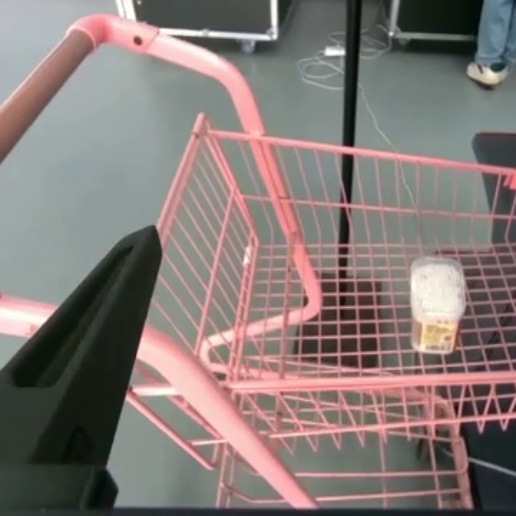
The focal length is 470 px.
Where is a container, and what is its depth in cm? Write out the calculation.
Pixel: (436, 293)
Edge pixels: (437, 257), (437, 353)
Size in pixels = 353 − 257 = 96 px
True size ≈ 11.3 cm
Distance from the camera = focal length × true size ÷ size in pixels = 470 × 11.3 ÷ 96 = 55.3 cm
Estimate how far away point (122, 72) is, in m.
2.203
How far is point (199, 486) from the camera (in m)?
1.022
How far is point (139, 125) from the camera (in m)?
1.937
